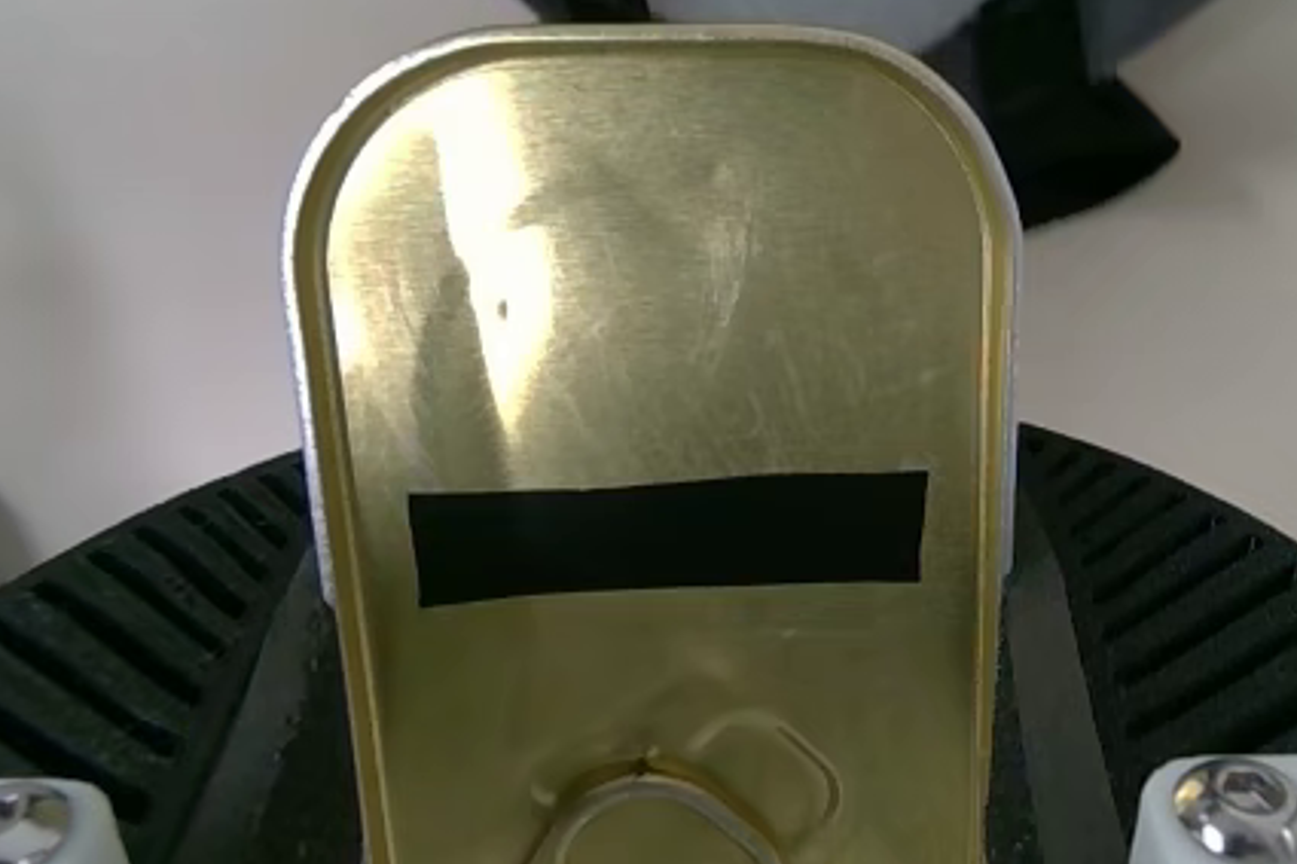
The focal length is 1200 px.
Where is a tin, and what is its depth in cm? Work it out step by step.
Location: (648, 300)
Endpoints: (321, 569), (1002, 569)
Apparent span = 1002 - 321 = 681 px
Physical span: about 5.3 cm
Distance from the camera = focal length * physical span / apparent span = 1200 * 5.3 / 681 = 9.3 cm
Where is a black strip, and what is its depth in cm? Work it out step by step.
Location: (752, 529)
Endpoints: (415, 550), (924, 524)
Apparent span = sqrt((924 - 415)^2 + (550 - 524)^2) = 510 px
Physical span: about 4.0 cm
Distance from the camera = focal length * physical span / apparent span = 1200 * 4.0 / 510 = 9.4 cm
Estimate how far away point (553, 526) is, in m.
0.09
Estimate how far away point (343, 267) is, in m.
0.09
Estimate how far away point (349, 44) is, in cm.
32.4
